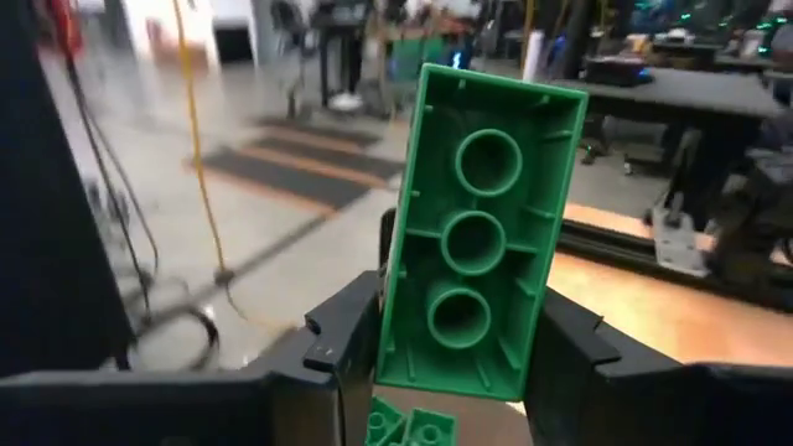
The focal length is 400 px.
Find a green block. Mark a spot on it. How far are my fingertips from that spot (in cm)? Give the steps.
Where the fingertips would meet: pixel (437, 297), depth ~ 11.0 cm
Green block: pixel (497, 124), depth ~ 8.7 cm
Ahead = object depth - fingertip depth = 8.7 - 11.0 = -2.3 cm
Right of the fingertips ~ 1.1 cm
Down from the fingertips ~ -4.1 cm
Total distance = sqrt(ahead**2 + right**2 + down**2) = sqrt((-2.3)**2 + 1.1**2 + (-4.1)**2) = 4.8 cm
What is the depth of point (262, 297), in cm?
161.1
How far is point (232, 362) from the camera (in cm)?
132.2
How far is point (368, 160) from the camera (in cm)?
307.0
